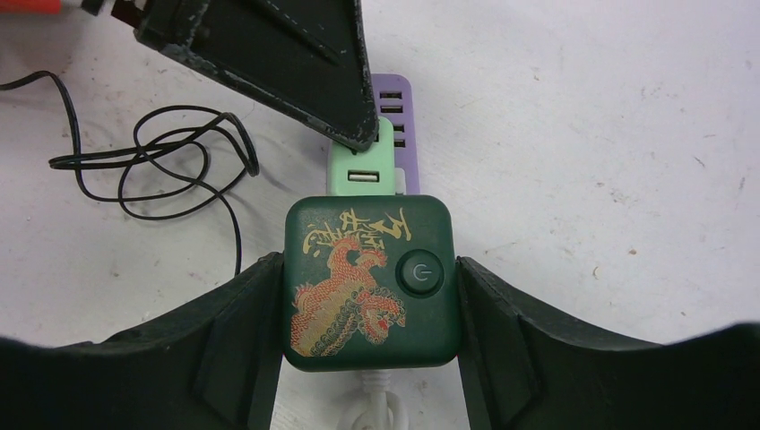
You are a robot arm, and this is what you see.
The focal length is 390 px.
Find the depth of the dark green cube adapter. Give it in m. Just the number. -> 0.118
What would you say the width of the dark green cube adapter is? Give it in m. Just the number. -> 0.054
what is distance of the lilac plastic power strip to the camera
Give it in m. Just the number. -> 0.222
